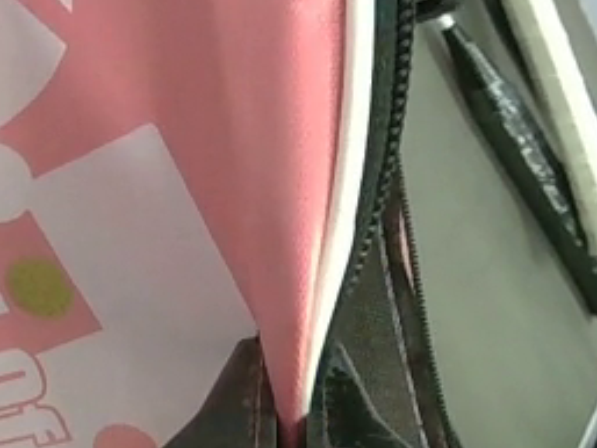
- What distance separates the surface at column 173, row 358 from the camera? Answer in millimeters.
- Roughly 142 millimeters.
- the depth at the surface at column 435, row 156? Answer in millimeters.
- Roughly 455 millimeters.
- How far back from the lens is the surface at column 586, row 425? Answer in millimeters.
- Roughly 509 millimeters.
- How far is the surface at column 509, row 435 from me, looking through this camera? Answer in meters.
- Roughly 0.454 meters.
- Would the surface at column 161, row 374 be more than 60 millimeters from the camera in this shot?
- Yep.
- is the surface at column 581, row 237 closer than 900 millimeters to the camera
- Yep.
